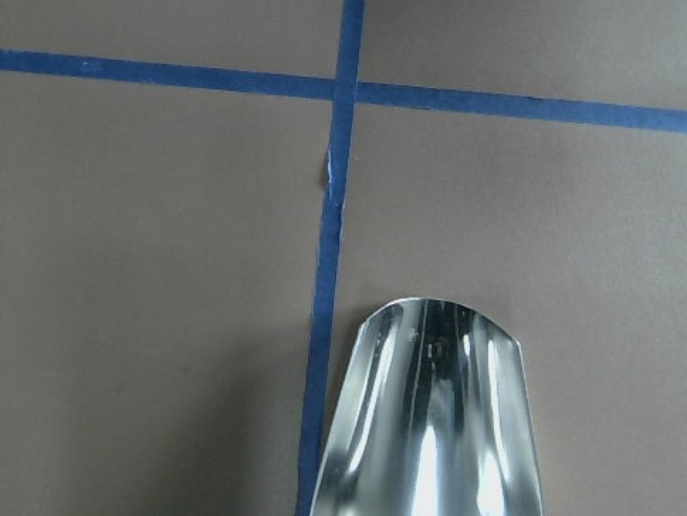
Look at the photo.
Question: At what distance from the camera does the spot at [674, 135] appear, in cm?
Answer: It's roughly 30.8 centimetres from the lens.

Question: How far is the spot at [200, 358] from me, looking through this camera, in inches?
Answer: 12.2 inches, roughly.

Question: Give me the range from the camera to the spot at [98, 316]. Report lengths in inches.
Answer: Close to 12.1 inches.

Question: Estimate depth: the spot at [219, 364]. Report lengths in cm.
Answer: Around 31.0 centimetres.

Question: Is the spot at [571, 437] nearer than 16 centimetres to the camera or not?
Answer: no

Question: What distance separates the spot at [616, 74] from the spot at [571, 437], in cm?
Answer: Roughly 17.0 centimetres in a straight line.

